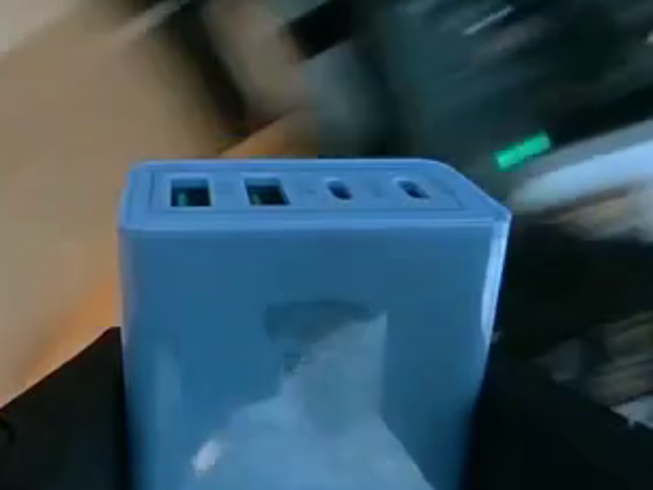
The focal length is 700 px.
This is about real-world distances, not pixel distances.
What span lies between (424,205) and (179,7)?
424mm

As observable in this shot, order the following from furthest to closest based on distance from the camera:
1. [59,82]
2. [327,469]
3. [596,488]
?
[59,82], [327,469], [596,488]

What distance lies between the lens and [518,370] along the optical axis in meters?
0.094

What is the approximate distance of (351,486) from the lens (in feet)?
0.298

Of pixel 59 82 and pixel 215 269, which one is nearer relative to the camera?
pixel 215 269

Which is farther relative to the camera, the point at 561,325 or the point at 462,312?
the point at 561,325

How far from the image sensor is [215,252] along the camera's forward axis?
7.8 cm

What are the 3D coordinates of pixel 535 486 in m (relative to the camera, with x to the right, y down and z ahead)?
(0.022, 0.026, 0.079)

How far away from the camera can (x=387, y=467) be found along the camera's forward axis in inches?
3.56

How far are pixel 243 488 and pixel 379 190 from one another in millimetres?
42

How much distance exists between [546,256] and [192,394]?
0.470 meters

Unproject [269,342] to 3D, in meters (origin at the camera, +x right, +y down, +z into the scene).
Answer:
(-0.007, 0.012, 0.083)

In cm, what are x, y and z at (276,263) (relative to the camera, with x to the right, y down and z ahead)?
(-0.6, 0.2, 8.0)

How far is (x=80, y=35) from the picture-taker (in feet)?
1.229

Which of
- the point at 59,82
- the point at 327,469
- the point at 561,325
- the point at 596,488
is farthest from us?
the point at 561,325

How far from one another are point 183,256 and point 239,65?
435mm

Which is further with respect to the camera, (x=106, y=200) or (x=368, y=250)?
(x=106, y=200)

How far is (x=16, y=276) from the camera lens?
0.978ft

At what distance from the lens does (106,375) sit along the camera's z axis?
0.084 m

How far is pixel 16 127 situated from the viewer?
318mm

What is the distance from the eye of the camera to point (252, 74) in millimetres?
493

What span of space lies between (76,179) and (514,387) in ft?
0.994

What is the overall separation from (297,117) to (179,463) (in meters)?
0.407
